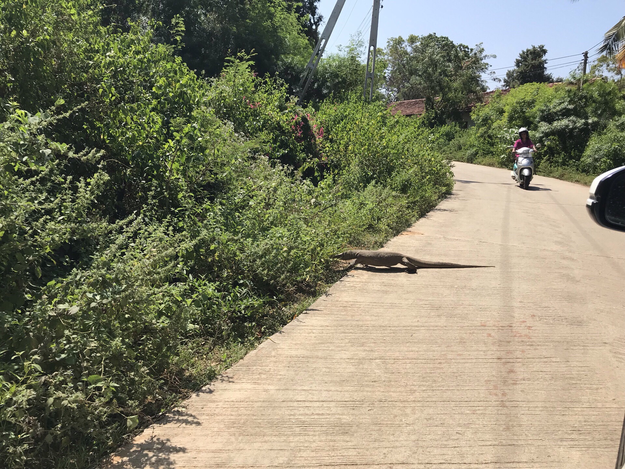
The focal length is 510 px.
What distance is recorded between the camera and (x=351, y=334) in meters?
4.64

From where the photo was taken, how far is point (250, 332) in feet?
15.2

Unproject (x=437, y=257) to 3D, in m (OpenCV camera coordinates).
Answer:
(1.81, 0.33, 7.46)

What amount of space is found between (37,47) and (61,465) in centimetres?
406

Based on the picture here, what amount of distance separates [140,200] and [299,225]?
6.15 feet

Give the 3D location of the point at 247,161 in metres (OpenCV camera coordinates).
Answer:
(-0.93, -1.04, 7.34)

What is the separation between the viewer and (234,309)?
185 inches

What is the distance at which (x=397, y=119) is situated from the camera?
53.1 ft

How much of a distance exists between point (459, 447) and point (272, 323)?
2237mm

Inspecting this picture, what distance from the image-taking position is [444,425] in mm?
3262

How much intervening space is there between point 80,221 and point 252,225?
1944 mm

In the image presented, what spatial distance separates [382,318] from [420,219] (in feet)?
19.2

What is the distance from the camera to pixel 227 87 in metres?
9.49

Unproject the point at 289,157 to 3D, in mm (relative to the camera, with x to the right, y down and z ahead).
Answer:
(-514, -1742, 11680)

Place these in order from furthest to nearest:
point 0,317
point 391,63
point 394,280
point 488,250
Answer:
point 391,63 → point 488,250 → point 394,280 → point 0,317

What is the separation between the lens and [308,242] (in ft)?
20.1

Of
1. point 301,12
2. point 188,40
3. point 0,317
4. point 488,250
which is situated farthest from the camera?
point 301,12

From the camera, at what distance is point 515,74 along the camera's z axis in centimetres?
5828

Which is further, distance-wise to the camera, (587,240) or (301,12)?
(301,12)

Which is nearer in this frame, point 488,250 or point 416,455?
point 416,455

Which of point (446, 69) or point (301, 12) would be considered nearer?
point (301, 12)

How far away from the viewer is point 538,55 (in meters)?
57.2

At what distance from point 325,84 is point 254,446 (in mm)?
26109
